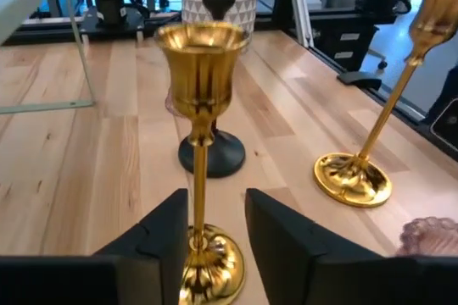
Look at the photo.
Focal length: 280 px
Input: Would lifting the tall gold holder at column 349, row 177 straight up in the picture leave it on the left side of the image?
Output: no
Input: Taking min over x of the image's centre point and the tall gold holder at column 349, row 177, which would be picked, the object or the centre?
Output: the centre
